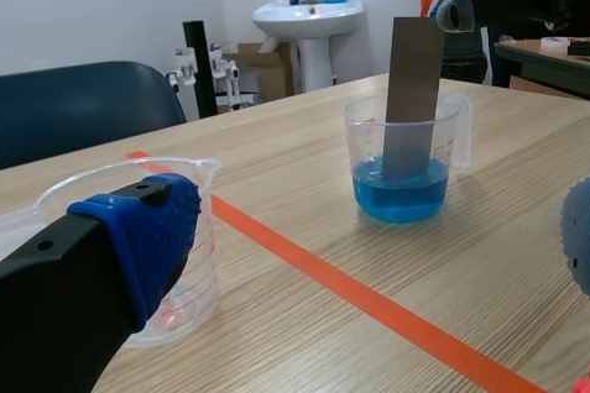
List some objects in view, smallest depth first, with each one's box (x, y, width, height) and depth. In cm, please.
- measuring cup with blue liquid: [343, 93, 128, 129]; 36.0 cm
- cardboard box: [224, 42, 70, 59]; 240.5 cm

